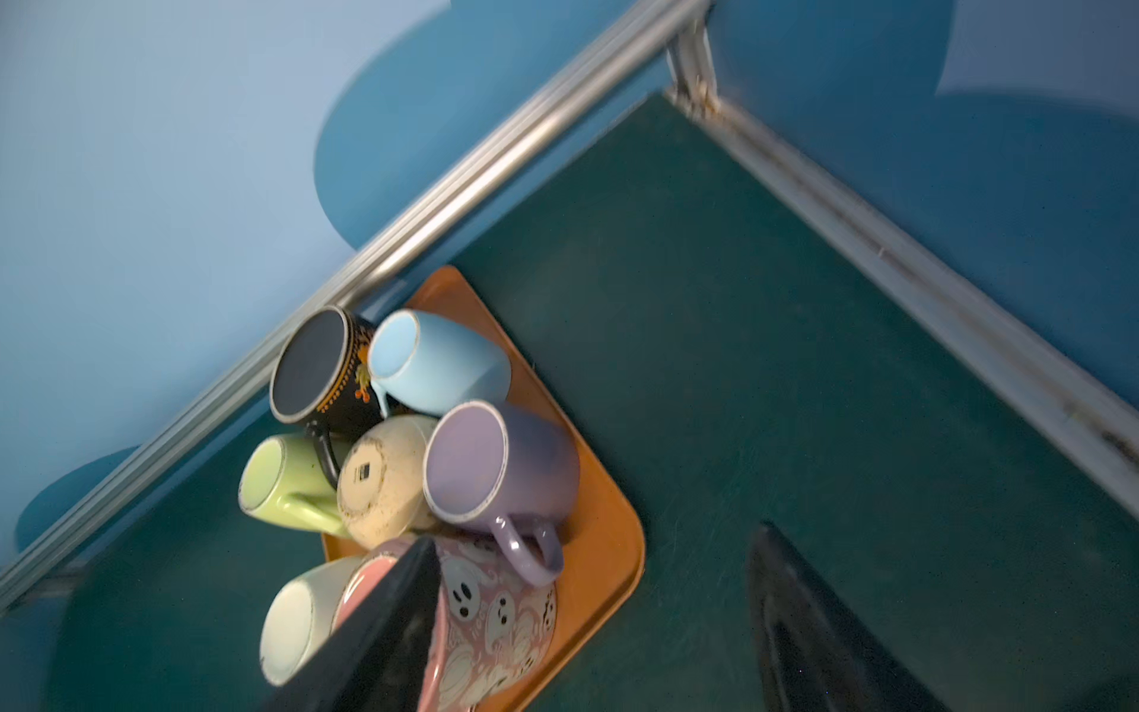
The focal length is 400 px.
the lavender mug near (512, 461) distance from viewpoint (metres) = 0.251
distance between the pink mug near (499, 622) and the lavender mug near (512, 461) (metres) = 0.083
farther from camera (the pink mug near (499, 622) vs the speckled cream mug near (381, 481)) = speckled cream mug
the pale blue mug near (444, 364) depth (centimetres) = 31.8
